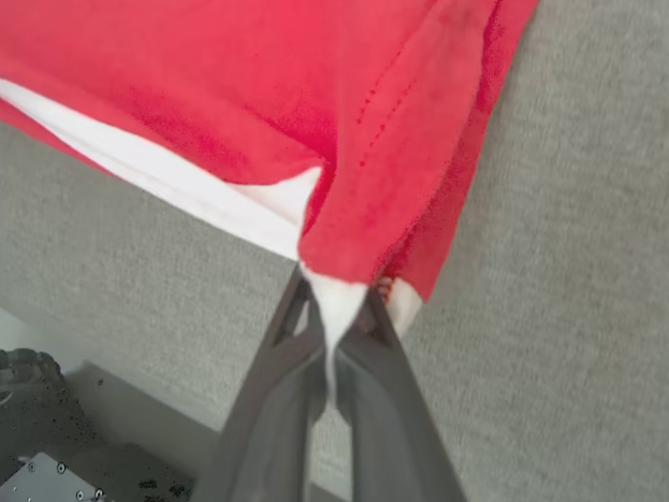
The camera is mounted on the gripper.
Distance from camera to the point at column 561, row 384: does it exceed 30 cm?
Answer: No
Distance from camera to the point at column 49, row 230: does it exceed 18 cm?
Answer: Yes
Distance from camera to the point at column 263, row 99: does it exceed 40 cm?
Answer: No
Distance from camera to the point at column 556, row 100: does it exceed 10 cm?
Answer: Yes
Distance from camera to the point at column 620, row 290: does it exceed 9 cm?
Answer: Yes
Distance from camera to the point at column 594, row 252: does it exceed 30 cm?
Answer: No
